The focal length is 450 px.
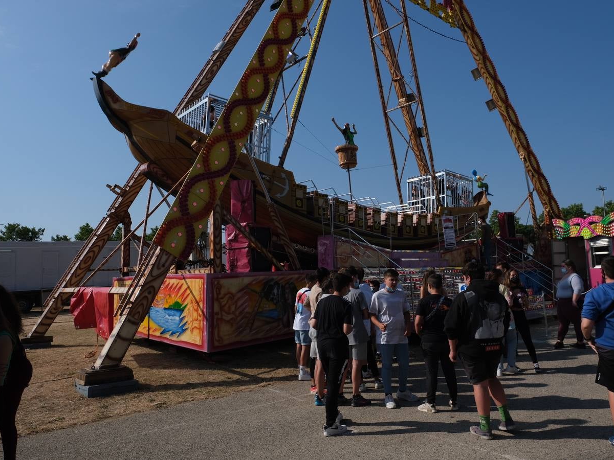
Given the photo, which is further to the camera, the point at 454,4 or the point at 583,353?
the point at 454,4

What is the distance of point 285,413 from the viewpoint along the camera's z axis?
16.3 ft

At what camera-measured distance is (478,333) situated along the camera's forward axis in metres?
3.98

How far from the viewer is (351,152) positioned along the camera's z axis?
563 inches

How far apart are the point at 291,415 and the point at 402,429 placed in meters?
1.24

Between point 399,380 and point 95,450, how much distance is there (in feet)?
10.5

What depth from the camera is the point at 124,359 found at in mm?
8636

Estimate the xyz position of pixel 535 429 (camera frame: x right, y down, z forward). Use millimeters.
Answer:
(2124, 1849, 4126)

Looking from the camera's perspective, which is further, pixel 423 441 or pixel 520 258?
pixel 520 258

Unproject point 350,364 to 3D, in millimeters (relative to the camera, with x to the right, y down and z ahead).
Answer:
(614, 1904, 6353)

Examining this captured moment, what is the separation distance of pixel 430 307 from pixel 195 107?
8497 mm

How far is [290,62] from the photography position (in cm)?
1309

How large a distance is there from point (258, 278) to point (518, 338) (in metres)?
5.98

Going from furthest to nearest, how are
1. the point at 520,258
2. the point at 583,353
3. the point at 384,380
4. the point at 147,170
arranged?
the point at 520,258 → the point at 147,170 → the point at 583,353 → the point at 384,380

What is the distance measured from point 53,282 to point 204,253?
481 inches

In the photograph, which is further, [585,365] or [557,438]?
[585,365]

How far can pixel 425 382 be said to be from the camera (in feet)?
20.2

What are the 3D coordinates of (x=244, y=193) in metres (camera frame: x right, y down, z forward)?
(-1.35, -0.79, 9.73)

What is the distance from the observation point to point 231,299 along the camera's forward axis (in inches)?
321

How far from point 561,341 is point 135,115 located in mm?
9005

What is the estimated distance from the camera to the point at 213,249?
861 cm

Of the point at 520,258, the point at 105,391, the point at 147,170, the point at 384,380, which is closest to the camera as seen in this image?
the point at 384,380

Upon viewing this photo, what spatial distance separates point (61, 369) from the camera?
7648mm
